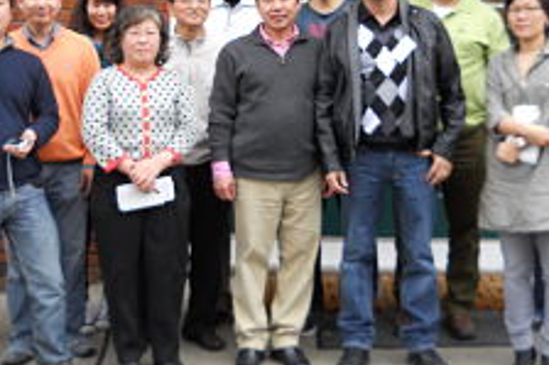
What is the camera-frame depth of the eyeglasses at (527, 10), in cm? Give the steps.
Opposite edges: (505, 9), (544, 12)
Real span across the view: about 15.0 cm
Apparent span = sqrt((544 - 505)^2 + (12 - 9)^2) = 39 px
Focal length: about 1240 px
Distance = focal length * real span / apparent span = 1240 * 15.0 / 39 = 476.9 cm
